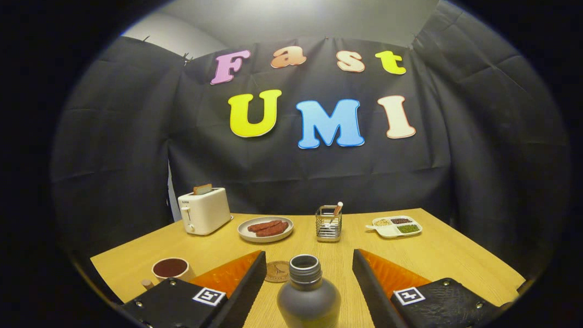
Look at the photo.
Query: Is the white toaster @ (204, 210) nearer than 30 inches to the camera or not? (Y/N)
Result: Y
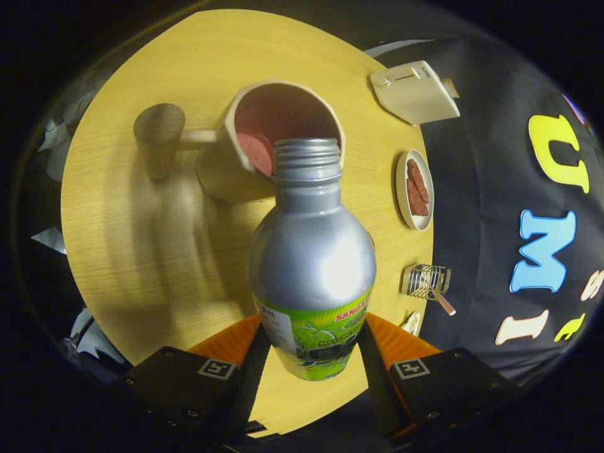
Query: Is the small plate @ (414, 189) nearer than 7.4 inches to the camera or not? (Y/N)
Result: N
